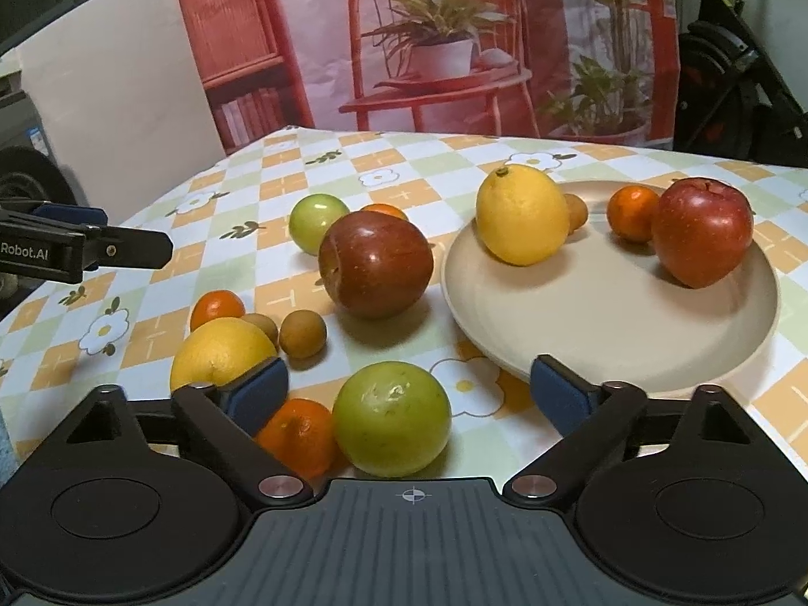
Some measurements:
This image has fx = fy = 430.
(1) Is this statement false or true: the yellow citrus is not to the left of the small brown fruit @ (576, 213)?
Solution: false
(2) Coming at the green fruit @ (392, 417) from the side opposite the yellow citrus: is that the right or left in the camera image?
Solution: right
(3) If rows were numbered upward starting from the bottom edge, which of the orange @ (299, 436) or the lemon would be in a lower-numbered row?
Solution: the orange
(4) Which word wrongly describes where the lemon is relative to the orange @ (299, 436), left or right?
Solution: left
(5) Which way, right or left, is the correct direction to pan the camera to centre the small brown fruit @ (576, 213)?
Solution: right
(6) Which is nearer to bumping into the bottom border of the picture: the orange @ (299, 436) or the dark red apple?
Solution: the orange
